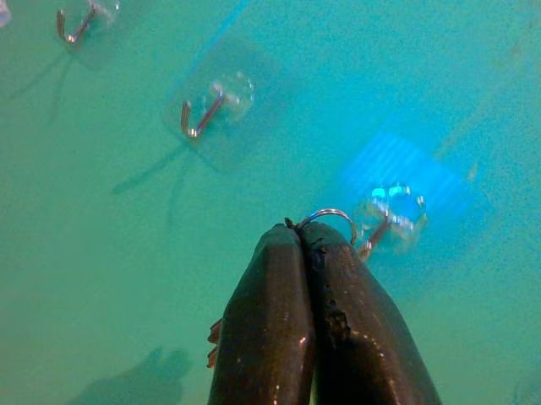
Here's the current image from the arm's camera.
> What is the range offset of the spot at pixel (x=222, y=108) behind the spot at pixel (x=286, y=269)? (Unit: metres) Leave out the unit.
0.121
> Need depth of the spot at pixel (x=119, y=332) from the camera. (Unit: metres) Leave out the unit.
0.187
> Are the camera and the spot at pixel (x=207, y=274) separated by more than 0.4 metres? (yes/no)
no
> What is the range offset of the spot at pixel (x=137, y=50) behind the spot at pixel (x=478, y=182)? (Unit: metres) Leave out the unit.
0.066
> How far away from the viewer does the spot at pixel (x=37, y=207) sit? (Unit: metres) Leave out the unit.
0.218
